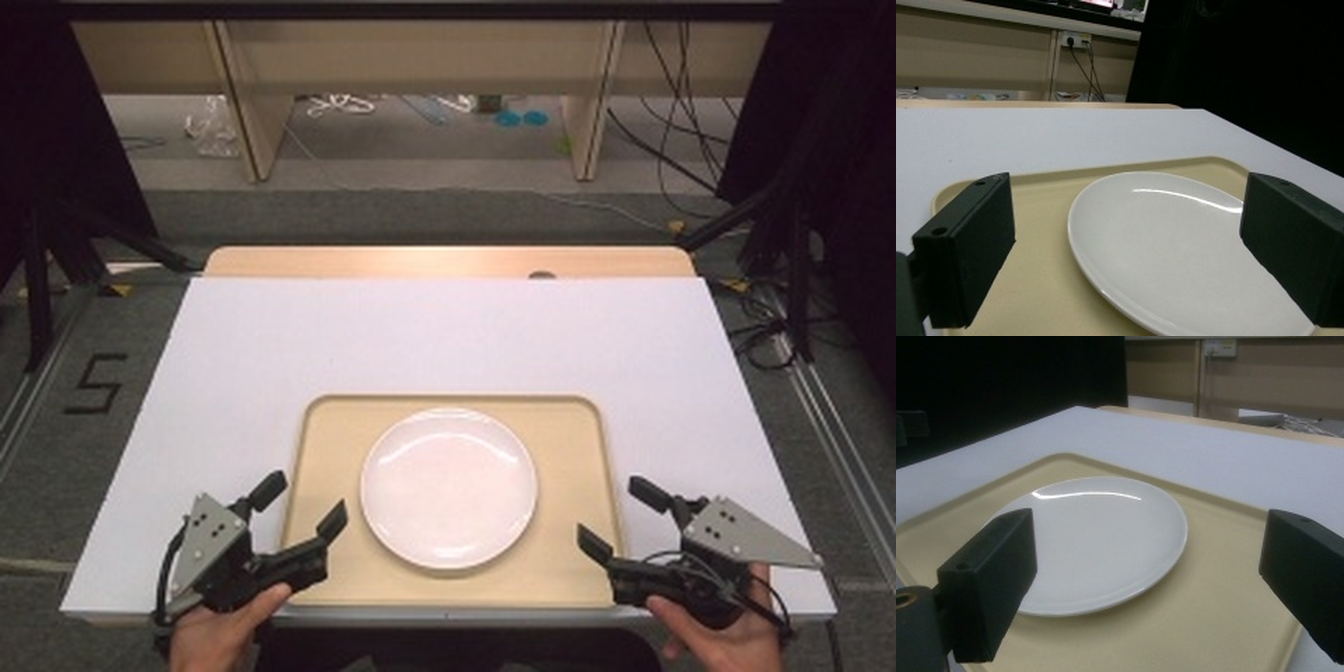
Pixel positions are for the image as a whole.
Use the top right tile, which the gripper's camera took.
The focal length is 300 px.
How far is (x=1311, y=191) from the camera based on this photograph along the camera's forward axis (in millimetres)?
446

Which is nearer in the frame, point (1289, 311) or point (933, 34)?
point (1289, 311)

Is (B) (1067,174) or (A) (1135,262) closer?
(A) (1135,262)

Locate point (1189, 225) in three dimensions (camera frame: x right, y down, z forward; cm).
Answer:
(7.0, 5.9, 31.2)

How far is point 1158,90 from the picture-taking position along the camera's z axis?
158.1cm

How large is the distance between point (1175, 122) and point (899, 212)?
0.490m

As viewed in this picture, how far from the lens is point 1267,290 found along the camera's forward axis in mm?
256

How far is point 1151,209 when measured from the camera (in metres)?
0.323

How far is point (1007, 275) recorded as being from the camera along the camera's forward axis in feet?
0.684

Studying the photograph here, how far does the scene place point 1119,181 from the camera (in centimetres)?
34.0

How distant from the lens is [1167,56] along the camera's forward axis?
4.924 ft

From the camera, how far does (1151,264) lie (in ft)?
0.826

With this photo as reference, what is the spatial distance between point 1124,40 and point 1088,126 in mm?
1467

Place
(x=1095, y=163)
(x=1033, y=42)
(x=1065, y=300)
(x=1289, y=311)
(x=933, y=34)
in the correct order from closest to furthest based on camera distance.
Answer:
(x=1065, y=300), (x=1289, y=311), (x=1095, y=163), (x=933, y=34), (x=1033, y=42)

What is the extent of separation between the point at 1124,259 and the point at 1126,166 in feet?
0.473

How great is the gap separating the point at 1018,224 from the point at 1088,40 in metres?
1.601

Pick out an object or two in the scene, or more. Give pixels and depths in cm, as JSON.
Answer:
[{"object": "plate", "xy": [1172, 242], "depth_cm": 28.4}]

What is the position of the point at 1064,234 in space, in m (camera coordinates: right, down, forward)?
(-0.048, 0.057, 0.260)
